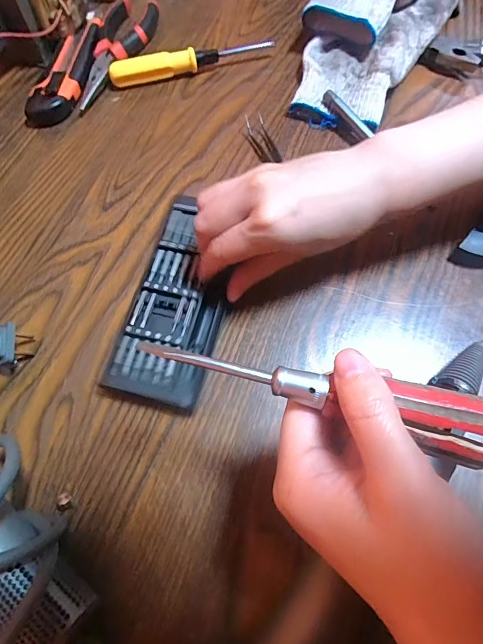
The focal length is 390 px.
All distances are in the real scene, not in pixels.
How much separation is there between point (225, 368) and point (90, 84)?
34.1cm

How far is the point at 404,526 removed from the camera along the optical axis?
0.398 ft

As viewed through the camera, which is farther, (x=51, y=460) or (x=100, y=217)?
(x=100, y=217)

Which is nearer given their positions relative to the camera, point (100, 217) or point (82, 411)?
point (82, 411)

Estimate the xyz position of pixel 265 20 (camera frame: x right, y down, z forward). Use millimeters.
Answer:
(26, -323, 419)

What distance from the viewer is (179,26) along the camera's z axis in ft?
1.382

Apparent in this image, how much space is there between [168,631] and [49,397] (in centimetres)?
15.0

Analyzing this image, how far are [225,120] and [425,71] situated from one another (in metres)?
0.203

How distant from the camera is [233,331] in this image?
0.271 metres

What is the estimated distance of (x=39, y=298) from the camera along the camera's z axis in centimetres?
28.4

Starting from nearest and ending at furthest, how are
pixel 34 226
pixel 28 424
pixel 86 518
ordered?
pixel 86 518 → pixel 28 424 → pixel 34 226

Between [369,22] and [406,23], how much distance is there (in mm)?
34

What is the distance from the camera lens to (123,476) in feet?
0.768

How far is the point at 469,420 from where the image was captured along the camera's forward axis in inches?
5.56

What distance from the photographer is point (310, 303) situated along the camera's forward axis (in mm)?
280

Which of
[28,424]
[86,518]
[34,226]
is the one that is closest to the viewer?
[86,518]

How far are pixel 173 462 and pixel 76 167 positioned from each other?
25.9cm

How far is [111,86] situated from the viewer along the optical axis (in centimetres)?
37.5

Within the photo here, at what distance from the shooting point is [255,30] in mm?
410

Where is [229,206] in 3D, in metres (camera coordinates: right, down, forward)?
(-0.007, -0.066, 0.223)

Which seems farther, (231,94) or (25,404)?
(231,94)

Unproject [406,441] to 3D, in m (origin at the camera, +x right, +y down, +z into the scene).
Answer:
(0.054, 0.039, 0.128)

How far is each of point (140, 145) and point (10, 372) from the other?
217 millimetres
